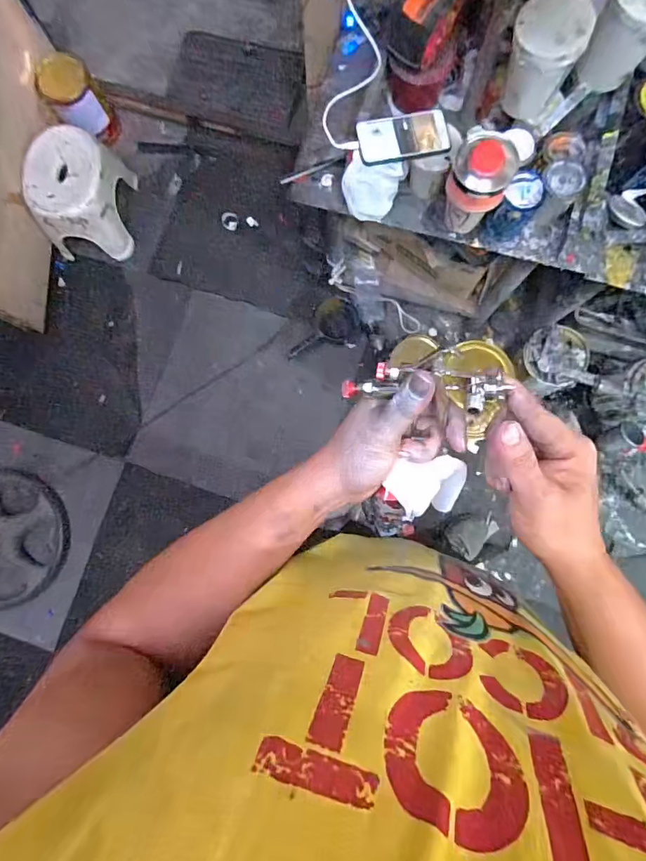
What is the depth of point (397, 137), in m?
0.770
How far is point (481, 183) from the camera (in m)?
0.734
